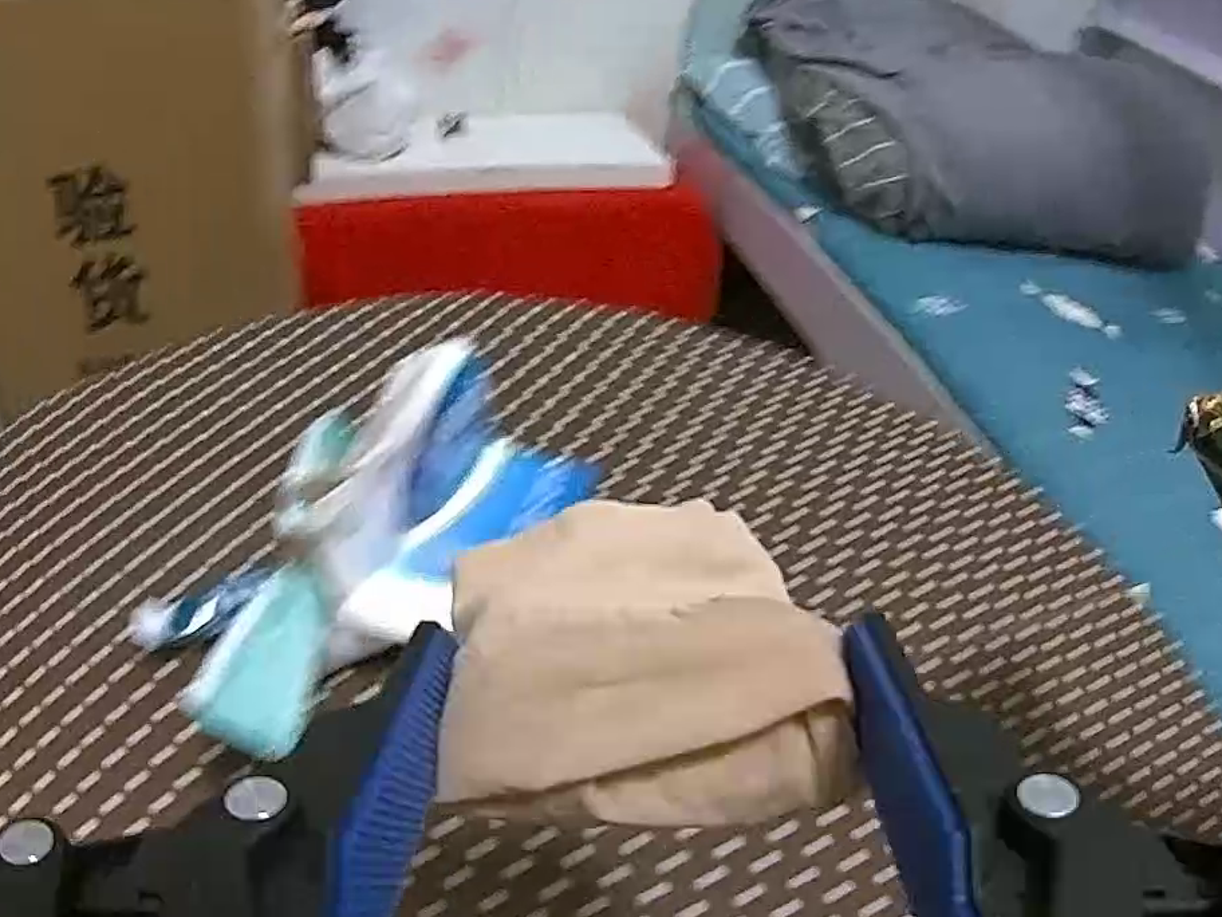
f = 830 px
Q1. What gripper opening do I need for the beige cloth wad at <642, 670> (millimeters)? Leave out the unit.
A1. 52

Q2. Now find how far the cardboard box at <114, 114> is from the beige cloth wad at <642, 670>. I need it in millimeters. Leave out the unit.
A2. 925

